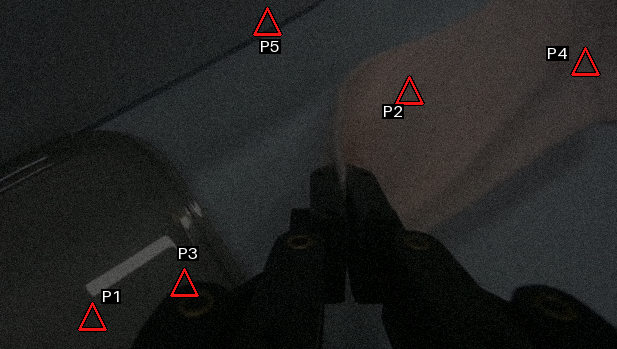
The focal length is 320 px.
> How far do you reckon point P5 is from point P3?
4.4 inches
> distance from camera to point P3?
4.1 inches
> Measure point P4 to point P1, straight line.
8.0 inches
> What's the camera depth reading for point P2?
4.7 inches
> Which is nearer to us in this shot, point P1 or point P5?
point P1
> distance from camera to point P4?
4.9 inches
